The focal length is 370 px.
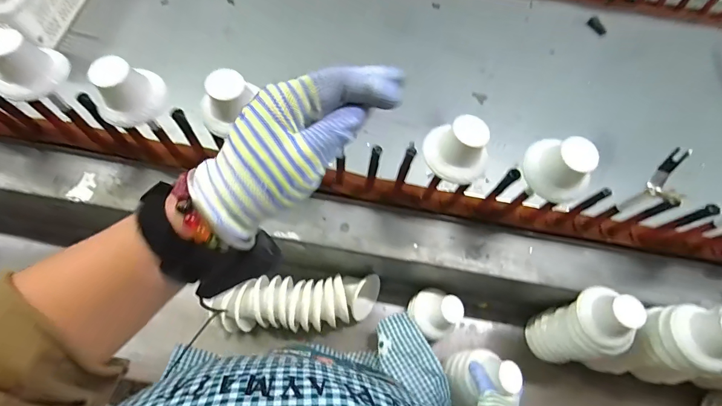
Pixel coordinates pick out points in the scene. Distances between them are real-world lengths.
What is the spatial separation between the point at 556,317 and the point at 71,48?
3.728 feet

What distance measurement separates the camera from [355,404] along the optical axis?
0.241m

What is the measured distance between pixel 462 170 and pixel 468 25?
62.3 cm

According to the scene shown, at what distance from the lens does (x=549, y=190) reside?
1.740 feet

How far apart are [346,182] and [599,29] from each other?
791mm

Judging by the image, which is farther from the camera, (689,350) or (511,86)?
(511,86)

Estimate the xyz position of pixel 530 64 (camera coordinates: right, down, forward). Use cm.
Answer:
(42.0, -34.2, 92.5)

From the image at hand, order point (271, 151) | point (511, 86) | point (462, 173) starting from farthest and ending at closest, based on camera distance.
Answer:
point (511, 86) > point (462, 173) > point (271, 151)

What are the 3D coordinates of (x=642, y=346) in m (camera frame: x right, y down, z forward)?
(0.472, 0.241, 0.627)

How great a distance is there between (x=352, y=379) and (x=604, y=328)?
510 mm

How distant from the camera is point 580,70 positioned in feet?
2.994

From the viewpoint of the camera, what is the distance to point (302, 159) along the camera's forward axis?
0.237m

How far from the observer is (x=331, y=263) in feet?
2.424

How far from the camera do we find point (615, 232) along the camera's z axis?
693 mm

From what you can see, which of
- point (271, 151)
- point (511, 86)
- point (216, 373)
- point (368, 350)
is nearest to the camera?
point (271, 151)

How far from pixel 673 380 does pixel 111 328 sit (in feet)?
3.314

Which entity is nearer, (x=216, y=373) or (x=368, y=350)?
(x=216, y=373)

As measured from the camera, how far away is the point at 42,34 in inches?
30.43

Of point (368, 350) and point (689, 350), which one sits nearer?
point (689, 350)

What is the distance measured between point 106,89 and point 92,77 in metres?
0.020

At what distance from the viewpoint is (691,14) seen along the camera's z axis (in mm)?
972

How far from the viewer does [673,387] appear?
2.588ft

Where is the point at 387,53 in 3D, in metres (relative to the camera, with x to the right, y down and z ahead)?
(0.070, -0.401, 1.001)
